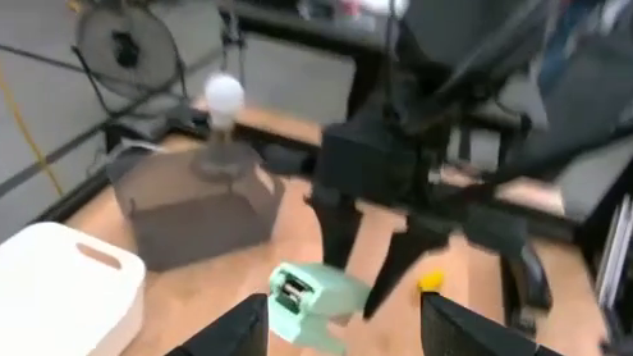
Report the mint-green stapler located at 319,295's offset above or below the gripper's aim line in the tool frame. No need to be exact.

Go 5 centimetres down.

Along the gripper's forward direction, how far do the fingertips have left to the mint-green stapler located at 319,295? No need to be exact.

10 centimetres ahead.

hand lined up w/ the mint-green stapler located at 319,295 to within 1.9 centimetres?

no

